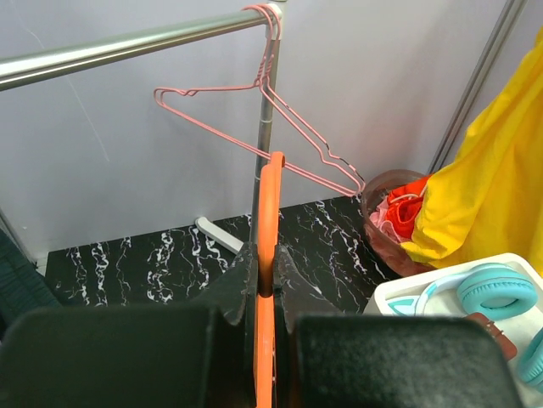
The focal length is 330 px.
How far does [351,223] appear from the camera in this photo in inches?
37.38

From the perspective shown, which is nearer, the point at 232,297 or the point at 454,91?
the point at 232,297

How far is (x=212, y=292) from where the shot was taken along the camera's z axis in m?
0.090

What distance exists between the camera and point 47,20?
507 millimetres

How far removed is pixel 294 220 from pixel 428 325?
0.908 meters

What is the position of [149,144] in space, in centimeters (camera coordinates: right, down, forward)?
(-26.2, -13.2, 70.1)

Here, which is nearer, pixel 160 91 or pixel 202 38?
pixel 202 38

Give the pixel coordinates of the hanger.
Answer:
(271,201)

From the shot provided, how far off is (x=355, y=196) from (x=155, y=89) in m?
0.674

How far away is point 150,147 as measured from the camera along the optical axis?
707mm

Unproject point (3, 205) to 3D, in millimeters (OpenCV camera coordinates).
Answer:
(-552, -4, 671)

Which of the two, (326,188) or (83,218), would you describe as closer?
(83,218)

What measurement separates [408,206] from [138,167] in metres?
0.651

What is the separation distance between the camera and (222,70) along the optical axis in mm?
653

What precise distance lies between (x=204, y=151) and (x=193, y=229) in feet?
0.749

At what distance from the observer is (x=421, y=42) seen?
0.781 m

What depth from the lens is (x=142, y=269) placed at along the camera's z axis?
772mm

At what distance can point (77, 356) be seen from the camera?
3.5 cm
